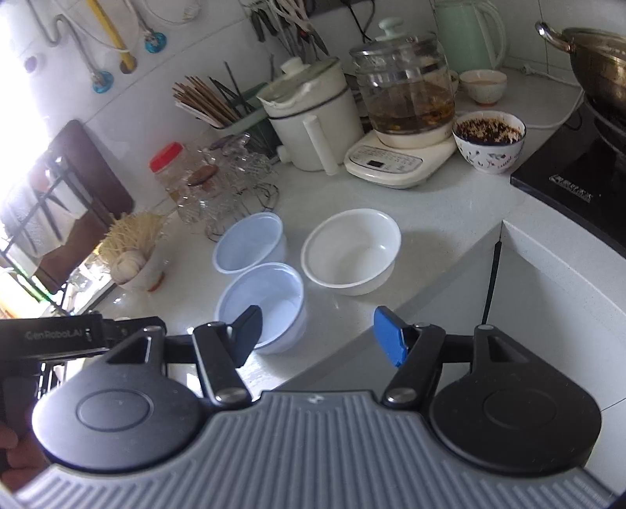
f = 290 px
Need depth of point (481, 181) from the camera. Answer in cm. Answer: 38
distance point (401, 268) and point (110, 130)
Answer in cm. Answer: 70
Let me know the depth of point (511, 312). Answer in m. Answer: 0.43
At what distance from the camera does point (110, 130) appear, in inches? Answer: 21
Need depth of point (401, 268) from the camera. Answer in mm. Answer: 339
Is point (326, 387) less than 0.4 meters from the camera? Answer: Yes.
